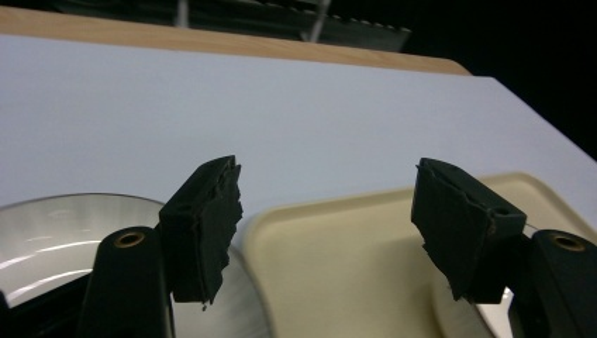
Distance from pixel <382, 152> to pixel <256, 227> in cm? Return JSON.
Answer: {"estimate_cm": 18.0}
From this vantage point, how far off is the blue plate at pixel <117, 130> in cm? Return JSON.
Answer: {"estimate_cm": null}
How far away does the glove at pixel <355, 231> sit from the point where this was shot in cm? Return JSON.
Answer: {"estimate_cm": null}
Find the distance between pixel <359, 292> and the camera. Report lengths in cm. Return JSON.
Answer: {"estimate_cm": 21.4}
For the shiny round white plate at pixel <49, 233> and pixel <80, 69>, whose distance to the camera is larger? Return JSON.
Answer: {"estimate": "pixel <80, 69>"}
